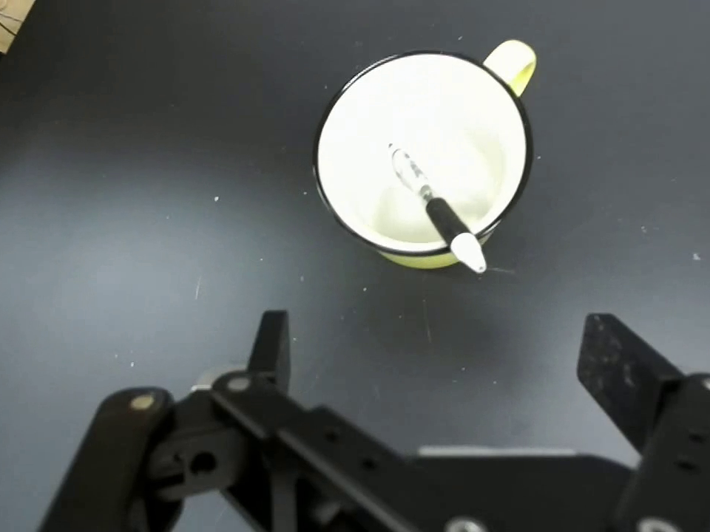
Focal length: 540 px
Q1. Depth reading at pixel x=237, y=329?
A: 491 millimeters
B: 1051 millimeters
C: 719 millimeters
D: 336 millimeters
A1. D

Q2. Depth reading at pixel x=399, y=467?
A: 84 millimeters
B: 156 millimeters
C: 289 millimeters
A2. A

Q3. Depth reading at pixel x=470, y=315?
A: 586 millimeters
B: 313 millimeters
A3. B

Q4. Depth reading at pixel x=454, y=471?
A: 90 millimeters
B: 42 millimeters
C: 20 millimeters
A4. A

Q5. Depth reading at pixel x=445, y=207?
A: 435 millimeters
B: 131 millimeters
C: 238 millimeters
D: 793 millimeters
A5. C

Q6. Depth reading at pixel x=456, y=500?
A: 75 millimeters
B: 22 millimeters
C: 40 millimeters
A6. A

